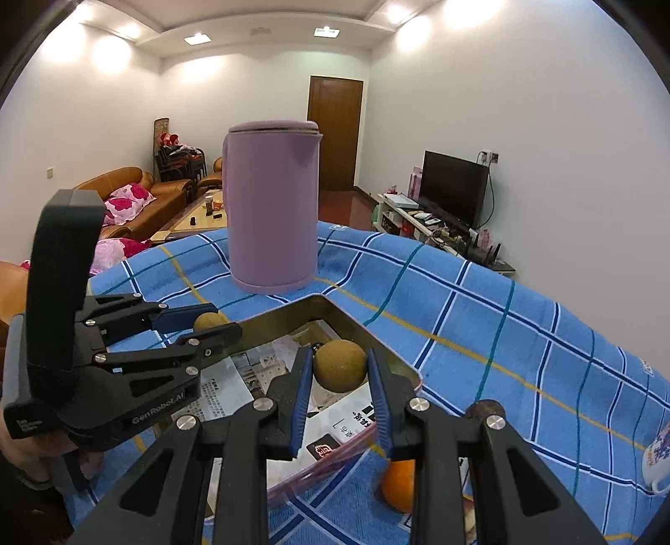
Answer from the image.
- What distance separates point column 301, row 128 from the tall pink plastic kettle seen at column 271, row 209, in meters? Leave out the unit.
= 0.105
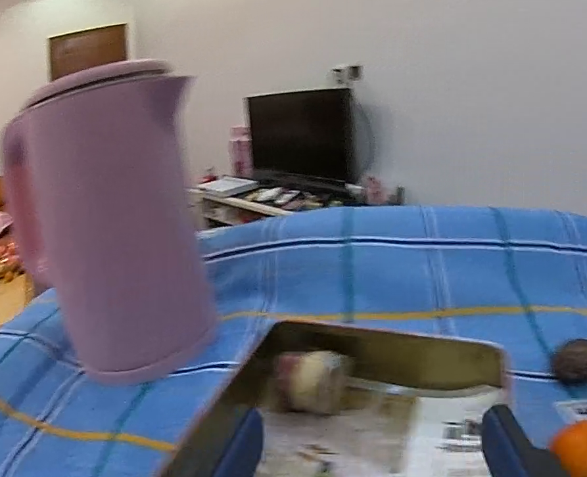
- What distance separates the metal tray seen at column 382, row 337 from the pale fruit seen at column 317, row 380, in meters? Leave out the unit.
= 0.049
